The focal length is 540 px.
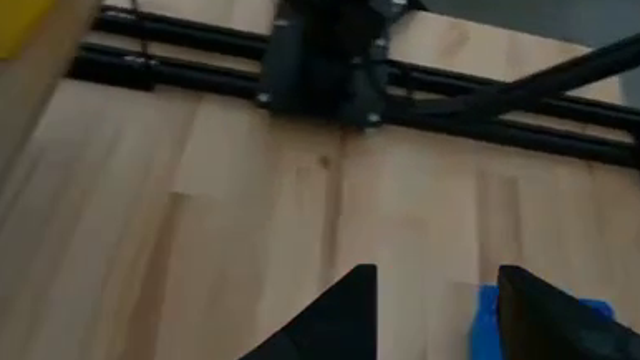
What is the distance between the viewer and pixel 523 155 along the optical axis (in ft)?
1.816

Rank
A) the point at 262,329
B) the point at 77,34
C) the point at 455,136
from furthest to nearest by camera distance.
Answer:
1. the point at 455,136
2. the point at 262,329
3. the point at 77,34

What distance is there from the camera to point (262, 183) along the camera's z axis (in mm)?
503

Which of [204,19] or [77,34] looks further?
[204,19]

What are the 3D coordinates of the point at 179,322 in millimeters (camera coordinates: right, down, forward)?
(-106, 110, 426)

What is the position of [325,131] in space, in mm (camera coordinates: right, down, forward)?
(8, -48, 542)

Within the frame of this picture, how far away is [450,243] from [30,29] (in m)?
0.357

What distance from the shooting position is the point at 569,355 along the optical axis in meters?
0.068

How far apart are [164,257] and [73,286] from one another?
0.068 metres

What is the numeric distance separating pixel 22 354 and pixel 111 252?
92 mm

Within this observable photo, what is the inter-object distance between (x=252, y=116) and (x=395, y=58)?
18.1cm

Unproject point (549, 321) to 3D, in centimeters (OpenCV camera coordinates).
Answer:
(3.4, 2.1, 7.5)

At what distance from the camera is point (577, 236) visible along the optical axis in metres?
0.504

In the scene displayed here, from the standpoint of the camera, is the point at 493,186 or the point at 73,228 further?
the point at 493,186

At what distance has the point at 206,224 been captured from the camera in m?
0.474

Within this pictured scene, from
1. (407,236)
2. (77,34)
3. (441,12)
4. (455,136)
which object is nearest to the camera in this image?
(77,34)

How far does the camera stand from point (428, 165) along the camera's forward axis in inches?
20.98

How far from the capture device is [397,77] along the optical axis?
1.856 feet

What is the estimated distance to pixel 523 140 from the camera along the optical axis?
21.82 inches

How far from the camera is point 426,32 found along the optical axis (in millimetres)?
642

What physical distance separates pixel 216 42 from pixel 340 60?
0.460ft

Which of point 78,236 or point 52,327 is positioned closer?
point 52,327
